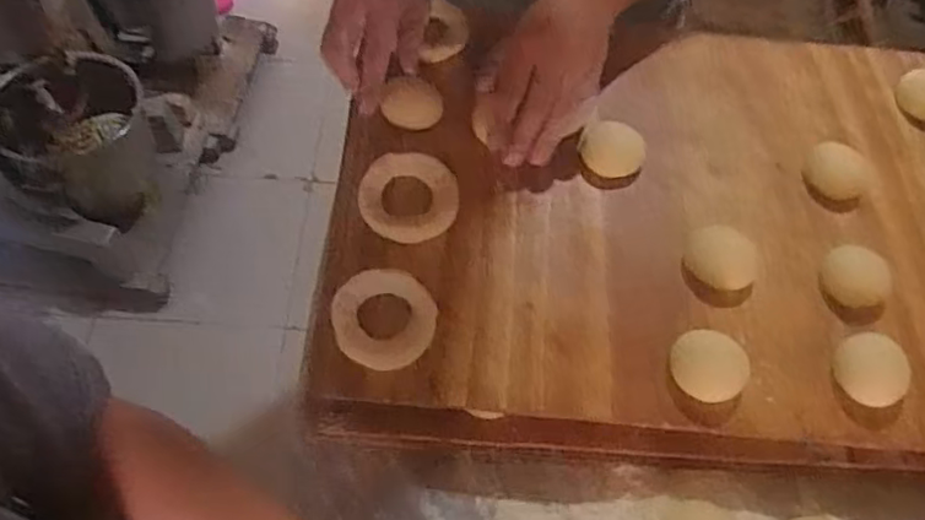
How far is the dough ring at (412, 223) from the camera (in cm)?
61.9
